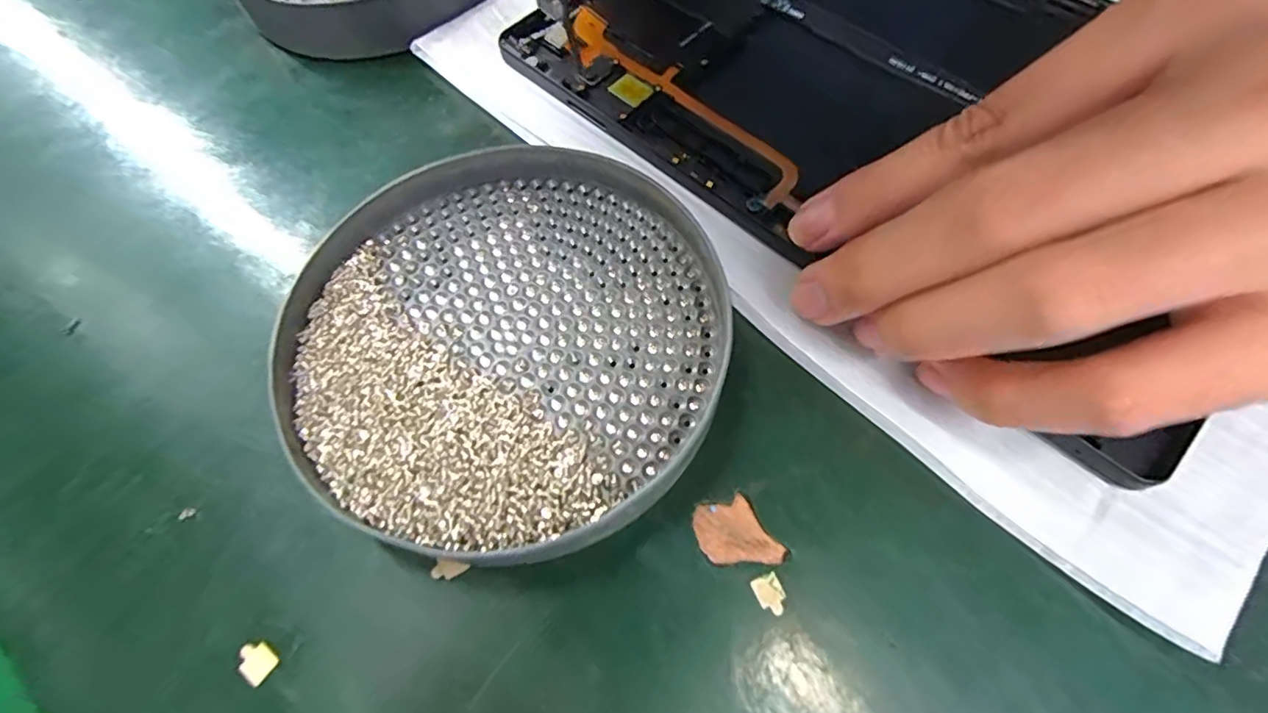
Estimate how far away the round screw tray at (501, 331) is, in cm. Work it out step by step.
Edges: (270, 356), (731, 356)
Real size ~ 12.3 cm
Size in the image = 731 - 270 = 461 px
Focal length ~ 570 px
Depth = focal length * real size / size in the image = 570 * 12.3 / 461 = 15.2 cm
